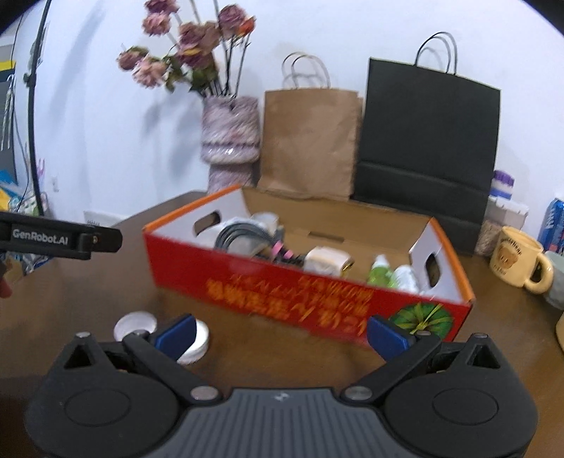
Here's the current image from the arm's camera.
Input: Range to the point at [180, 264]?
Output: ~25.5 centimeters
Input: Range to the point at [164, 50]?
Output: ~54.7 centimeters
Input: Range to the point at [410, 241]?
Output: ~38.4 centimeters
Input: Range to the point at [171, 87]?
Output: ~43.6 centimeters
